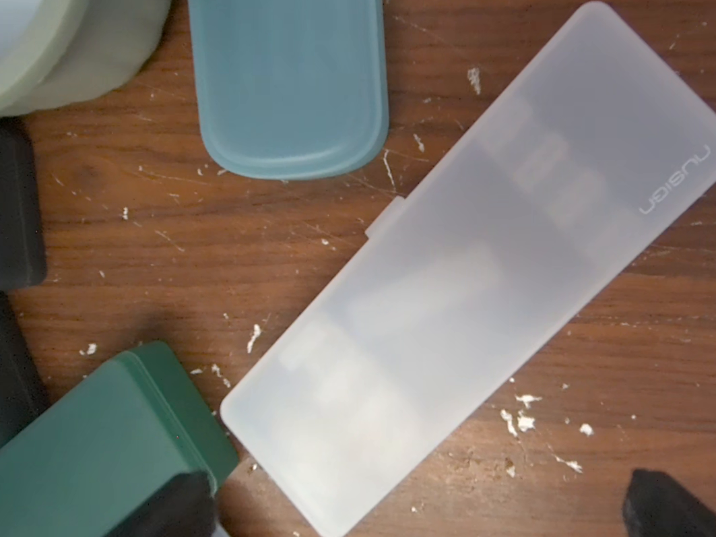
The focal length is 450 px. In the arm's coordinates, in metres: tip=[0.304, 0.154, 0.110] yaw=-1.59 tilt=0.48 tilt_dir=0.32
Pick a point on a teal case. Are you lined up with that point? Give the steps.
Teal case: at (286, 12)
Going straight down, the gripper lands at: (430, 386)
Gap right in the image ≈ -0.057 m
Gap up in the image ≈ 0.131 m
Image right, in the arm's axes = (cos(yaw), sin(yaw)) = (cos(-1.59), sin(-1.59)) = (-0.019, -1.000)
Image up, in the arm's axes = (-sin(yaw), cos(yaw)) = (1.000, -0.019)
Move = gap right * image right + gap up * image up = -0.057 * (-0.019, -1.000) + 0.131 * (1.000, -0.019) = (0.132, 0.055) m
Goal = tip + move = (0.304, 0.154) + (0.132, 0.055) = (0.436, 0.209) m
Distance to move = sqrt(0.132^2 + 0.055^2) = 0.143 m
Lined up (within 0.02 m)? 0.143 >= 0.02, so no
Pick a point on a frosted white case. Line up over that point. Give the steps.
Frosted white case: at (481, 263)
Going straight down, the gripper lands at: (430, 386)
Gap right in the image ≈ 0.018 m
Gap up in the image ≈ 0.042 m
Image right, in the arm's axes = (cos(yaw), sin(yaw)) = (cos(-1.59), sin(-1.59)) = (-0.019, -1.000)
Image up, in the arm's axes = (-sin(yaw), cos(yaw)) = (1.000, -0.019)
Move = gap right * image right + gap up * image up = 0.018 * (-0.019, -1.000) + 0.042 * (1.000, -0.019) = (0.042, -0.019) m
Goal = tip + move = (0.304, 0.154) + (0.042, -0.019) = (0.346, 0.135) m
Distance to move = sqrt(0.042^2 + (-0.019)^2) = 0.046 m
Lined up before the move (within 0.02 m)? 0.046 >= 0.02, so no
